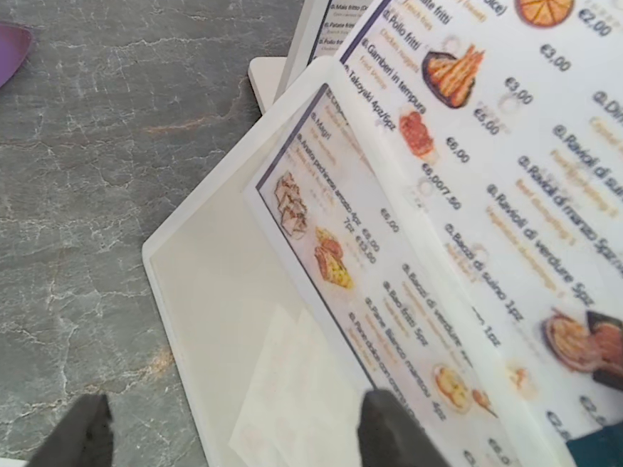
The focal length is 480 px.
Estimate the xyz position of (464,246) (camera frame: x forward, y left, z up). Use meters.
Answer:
(0.181, -0.051, -0.003)

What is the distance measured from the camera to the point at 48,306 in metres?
0.31

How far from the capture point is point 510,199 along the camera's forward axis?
0.17 meters

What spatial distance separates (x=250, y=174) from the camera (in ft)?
0.78

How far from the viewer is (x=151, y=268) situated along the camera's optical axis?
0.33 meters

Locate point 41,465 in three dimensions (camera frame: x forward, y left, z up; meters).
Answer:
(0.074, 0.042, -0.033)

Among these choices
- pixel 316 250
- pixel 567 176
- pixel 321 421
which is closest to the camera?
pixel 567 176

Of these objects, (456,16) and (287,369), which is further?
(287,369)

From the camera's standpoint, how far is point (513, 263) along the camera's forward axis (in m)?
0.17

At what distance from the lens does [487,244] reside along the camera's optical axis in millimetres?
176

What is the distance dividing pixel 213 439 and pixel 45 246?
0.17 metres

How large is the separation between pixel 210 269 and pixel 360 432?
186 mm

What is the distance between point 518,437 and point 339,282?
77 mm

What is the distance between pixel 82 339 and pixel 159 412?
0.225ft

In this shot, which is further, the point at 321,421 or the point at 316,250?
the point at 321,421

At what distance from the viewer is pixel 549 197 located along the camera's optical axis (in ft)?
0.54

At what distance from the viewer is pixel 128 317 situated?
33.2cm

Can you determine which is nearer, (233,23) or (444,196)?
(444,196)

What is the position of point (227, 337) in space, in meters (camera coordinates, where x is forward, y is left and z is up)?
(0.285, 0.050, -0.054)

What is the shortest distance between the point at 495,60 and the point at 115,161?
0.947 ft

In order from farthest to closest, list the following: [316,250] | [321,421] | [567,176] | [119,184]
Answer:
[119,184] > [321,421] > [316,250] > [567,176]

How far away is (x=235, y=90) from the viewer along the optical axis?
0.43 m

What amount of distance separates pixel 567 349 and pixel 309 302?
10.2 cm
